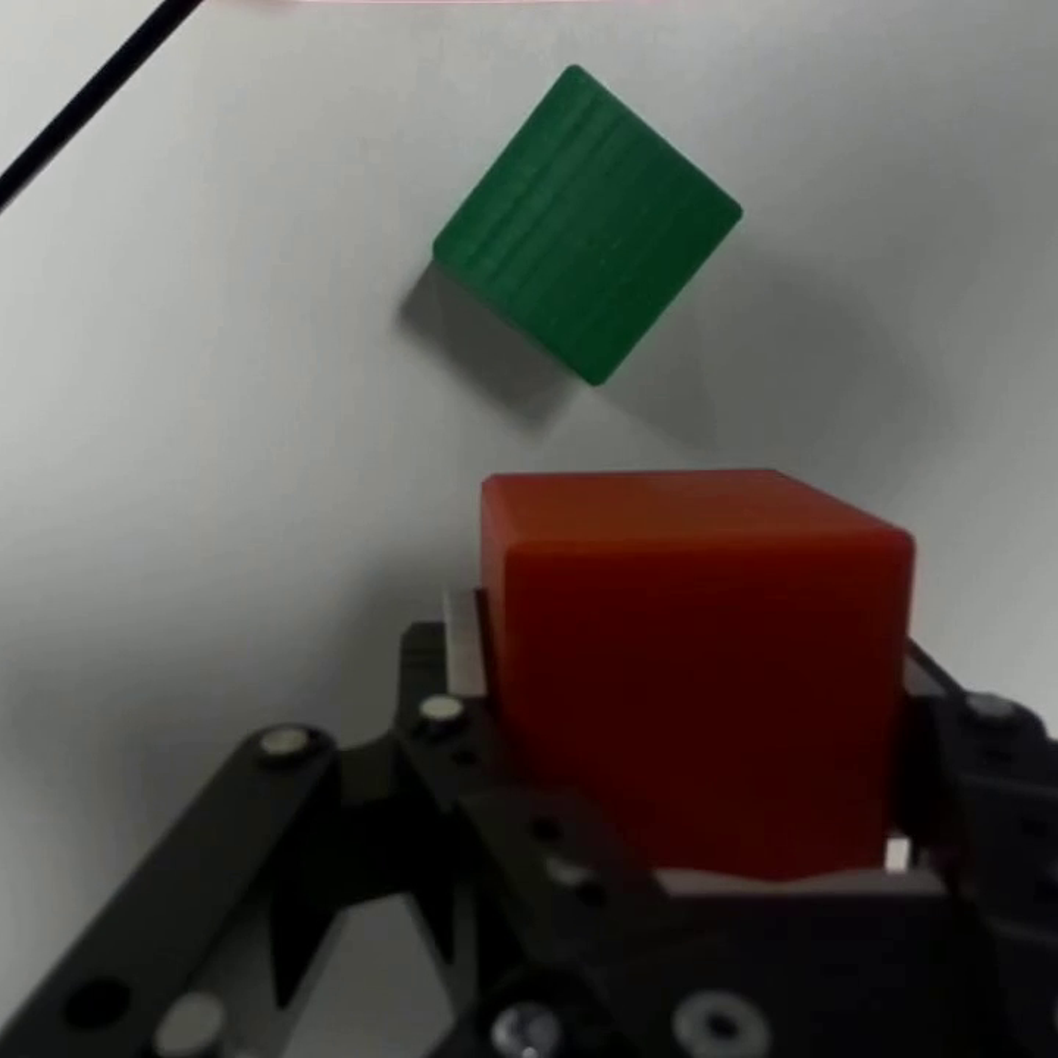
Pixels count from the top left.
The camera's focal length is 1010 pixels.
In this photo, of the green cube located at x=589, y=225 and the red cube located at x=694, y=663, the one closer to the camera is the red cube.
